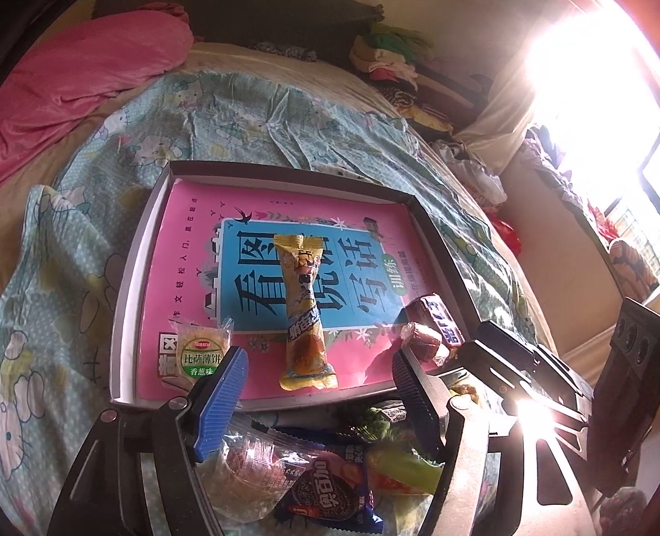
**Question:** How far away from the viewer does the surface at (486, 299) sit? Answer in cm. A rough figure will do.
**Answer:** 31 cm

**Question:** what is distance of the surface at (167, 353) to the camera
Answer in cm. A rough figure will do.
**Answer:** 14 cm

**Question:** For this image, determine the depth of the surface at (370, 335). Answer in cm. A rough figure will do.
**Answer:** 21 cm

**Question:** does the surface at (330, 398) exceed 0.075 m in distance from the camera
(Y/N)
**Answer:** Y

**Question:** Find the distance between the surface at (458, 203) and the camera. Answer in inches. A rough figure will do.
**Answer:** 19 in

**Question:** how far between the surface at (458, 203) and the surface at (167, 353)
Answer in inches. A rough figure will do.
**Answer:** 21 in

